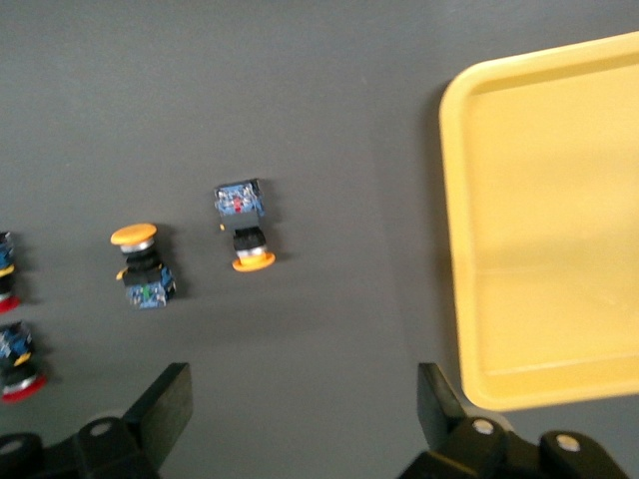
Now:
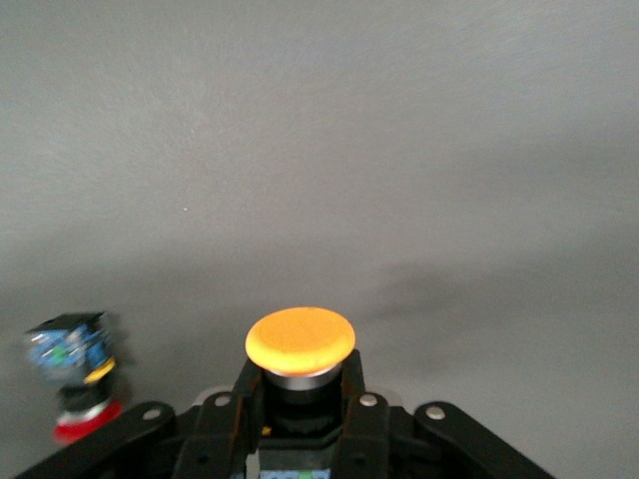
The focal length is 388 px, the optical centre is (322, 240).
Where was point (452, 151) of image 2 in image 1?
[242, 142]
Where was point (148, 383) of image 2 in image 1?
[42, 285]
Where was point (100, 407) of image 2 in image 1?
[3, 296]
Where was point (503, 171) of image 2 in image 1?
[274, 158]
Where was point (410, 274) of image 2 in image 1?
[219, 221]
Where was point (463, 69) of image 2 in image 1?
[247, 90]
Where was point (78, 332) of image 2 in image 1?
out of view
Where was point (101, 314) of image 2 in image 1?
[6, 233]
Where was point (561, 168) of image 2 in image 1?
[310, 159]
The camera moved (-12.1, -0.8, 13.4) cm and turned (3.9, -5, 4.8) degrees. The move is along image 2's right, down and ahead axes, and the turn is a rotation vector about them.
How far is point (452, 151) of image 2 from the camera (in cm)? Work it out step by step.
Same point in image 1: (242, 142)
Lens distortion: small
With the camera's turn undone = (242, 142) rotated by (-3.9, 5, -4.8) degrees = (271, 176)
Disparity in x = 271 - 452 = -181 px
Pixels from centre = 271 - 322 = -51 px
Depth = (focal length · move right - pixels from centre · move ahead) / disparity = (388 · (-12.1) - (-51) · 13.4) / (-181) = (-4694.8 - (-683.4)) / (-181) = -4011.4 / (-181) = 22.2 cm
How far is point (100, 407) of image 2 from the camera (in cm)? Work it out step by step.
Same point in image 1: (3, 296)
Lens distortion: small
With the camera's turn undone = (3, 296) rotated by (-3.9, 5, -4.8) degrees = (59, 343)
Disparity in y = 343 - 407 = -64 px
Pixels from centre = 343 - 240 = 103 px
Depth = (focal length · move down - pixels from centre · move ahead) / disparity = (388 · (-0.8) - 103 · 13.4) / (-64) = (-310.4 - 1380.2) / (-64) = -1690.6 / (-64) = 26.4 cm
